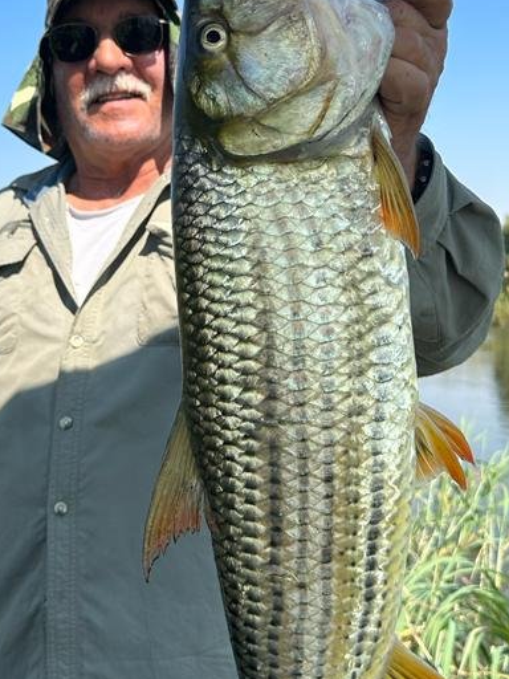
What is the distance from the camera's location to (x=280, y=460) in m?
1.53

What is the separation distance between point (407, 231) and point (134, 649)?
3.93 feet

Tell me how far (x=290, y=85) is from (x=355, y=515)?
2.22ft

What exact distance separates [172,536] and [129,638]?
663 millimetres

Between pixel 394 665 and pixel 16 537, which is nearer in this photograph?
pixel 394 665

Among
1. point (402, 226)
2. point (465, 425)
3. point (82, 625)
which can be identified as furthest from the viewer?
point (465, 425)

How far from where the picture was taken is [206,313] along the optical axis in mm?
1535

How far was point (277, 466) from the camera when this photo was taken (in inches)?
60.3

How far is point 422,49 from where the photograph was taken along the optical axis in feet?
5.22

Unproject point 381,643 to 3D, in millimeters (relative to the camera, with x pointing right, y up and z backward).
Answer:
(206, -497, -1652)

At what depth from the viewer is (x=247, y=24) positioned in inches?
60.5

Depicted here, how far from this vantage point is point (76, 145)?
2624 mm

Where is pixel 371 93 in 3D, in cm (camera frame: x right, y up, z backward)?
(18, 38, -152)

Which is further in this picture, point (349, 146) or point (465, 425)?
point (465, 425)

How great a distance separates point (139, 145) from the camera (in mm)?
2524

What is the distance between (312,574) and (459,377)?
2737cm

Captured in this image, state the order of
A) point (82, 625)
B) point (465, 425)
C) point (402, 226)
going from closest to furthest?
point (402, 226) < point (82, 625) < point (465, 425)

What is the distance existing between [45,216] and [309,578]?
131 cm

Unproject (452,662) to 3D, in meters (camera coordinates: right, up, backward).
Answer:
(0.83, -1.36, -4.28)

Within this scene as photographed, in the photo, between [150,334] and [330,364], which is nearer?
[330,364]

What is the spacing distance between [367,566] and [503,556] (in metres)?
5.31

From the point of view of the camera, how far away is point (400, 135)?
170cm

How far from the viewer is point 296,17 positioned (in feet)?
5.01
